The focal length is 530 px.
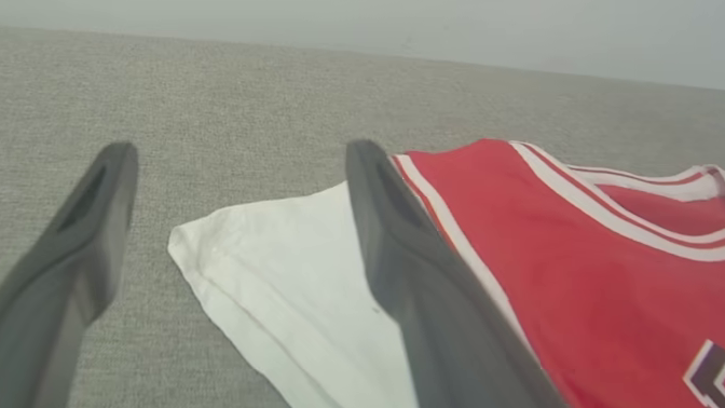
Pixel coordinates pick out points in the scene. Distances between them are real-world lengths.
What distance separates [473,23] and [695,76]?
34.5 cm

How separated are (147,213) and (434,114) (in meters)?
0.206

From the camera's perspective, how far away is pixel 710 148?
0.424m

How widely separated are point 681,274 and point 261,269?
19.8cm

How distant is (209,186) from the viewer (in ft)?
0.837

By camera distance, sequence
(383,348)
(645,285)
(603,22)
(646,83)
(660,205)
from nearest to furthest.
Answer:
(383,348)
(645,285)
(660,205)
(646,83)
(603,22)

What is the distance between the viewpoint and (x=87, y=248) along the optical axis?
7.1 cm

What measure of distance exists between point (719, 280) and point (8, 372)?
12.02 inches

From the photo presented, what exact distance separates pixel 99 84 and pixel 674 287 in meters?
0.323

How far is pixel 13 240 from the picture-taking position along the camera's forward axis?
20.2 centimetres

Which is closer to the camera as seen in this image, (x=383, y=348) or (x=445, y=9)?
(x=383, y=348)

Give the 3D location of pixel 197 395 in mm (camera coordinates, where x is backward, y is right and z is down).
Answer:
(-183, -56, 65)

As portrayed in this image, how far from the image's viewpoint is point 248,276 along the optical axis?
0.216 metres

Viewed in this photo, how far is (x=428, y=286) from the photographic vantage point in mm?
79

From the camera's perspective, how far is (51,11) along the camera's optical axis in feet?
1.570

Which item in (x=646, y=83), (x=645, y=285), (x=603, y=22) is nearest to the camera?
(x=645, y=285)

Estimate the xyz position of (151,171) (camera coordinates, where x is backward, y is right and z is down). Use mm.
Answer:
(-253, -105, -15)

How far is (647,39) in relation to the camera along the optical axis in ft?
2.298

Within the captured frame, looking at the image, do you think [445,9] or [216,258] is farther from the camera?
[445,9]

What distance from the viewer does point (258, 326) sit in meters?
0.205

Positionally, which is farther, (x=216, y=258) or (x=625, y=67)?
(x=625, y=67)

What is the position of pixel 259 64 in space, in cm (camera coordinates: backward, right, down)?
(-38.0, -7.6, -10.4)

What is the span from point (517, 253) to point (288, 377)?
0.125 meters
